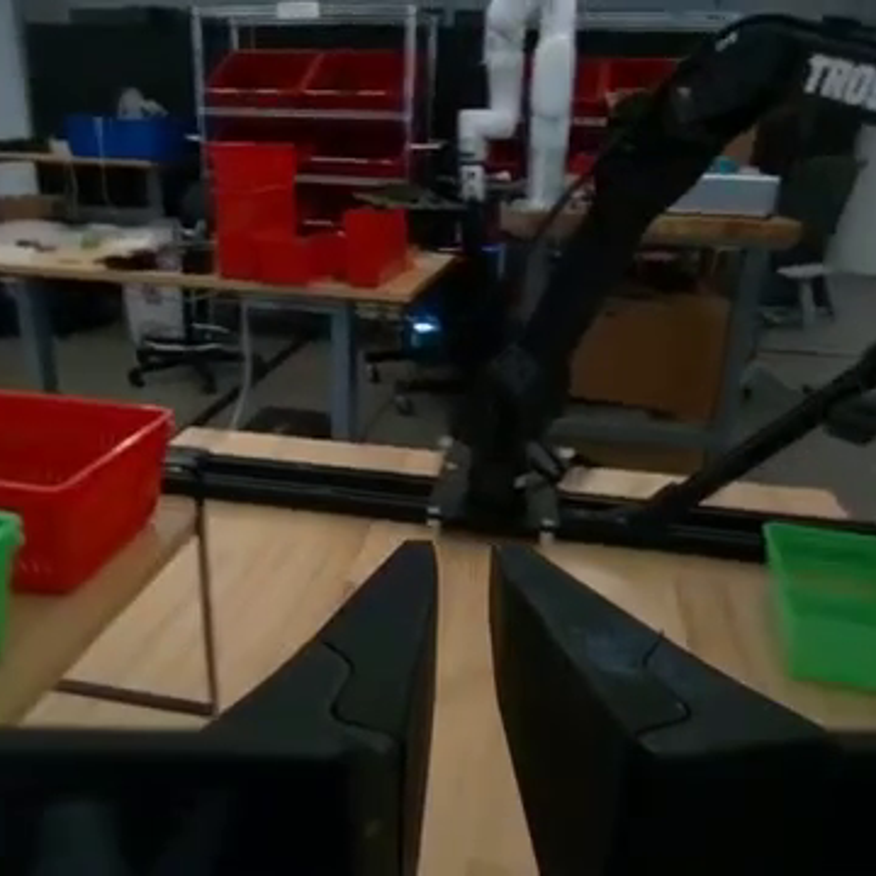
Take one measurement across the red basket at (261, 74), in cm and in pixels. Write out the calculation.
Real span ~ 63.7 cm
Edge pixels: (208, 77), (307, 77)
Span in pixels = 307 - 208 = 99 px
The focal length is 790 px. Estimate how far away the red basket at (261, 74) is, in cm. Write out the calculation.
Depth = focal length * real span / span in pixels = 790 * 63.7 / 99 = 508.3 cm
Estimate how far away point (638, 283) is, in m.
2.67
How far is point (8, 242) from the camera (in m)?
2.86
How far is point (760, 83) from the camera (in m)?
0.49
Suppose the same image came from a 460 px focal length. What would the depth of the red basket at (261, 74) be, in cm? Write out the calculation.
Depth = focal length * real span / span in pixels = 460 * 63.7 / 99 = 296.0 cm
